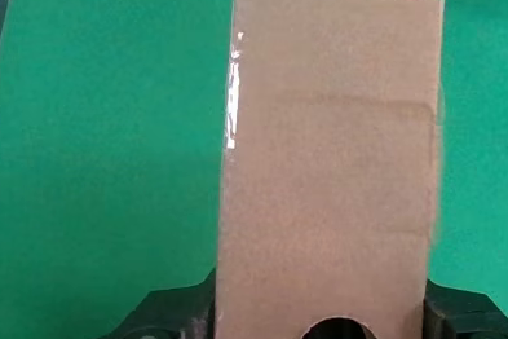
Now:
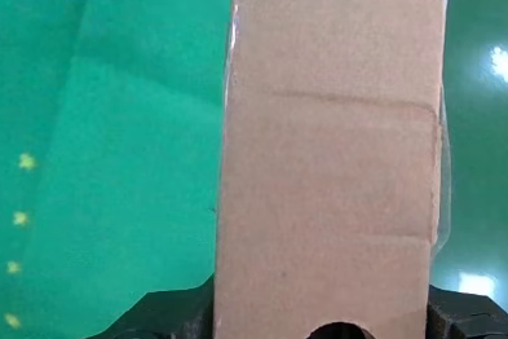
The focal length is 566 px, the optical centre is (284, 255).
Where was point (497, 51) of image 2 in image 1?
out of view
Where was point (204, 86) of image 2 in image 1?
out of view
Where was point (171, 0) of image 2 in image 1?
out of view
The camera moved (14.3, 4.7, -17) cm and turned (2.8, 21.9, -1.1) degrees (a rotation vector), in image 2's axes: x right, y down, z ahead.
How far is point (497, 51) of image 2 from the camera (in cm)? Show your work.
Match in image 1: out of view, so can't triangulate
Depth: about 74.0 cm
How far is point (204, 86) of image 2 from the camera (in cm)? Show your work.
Match in image 1: out of view, so can't triangulate
Depth: about 60.4 cm
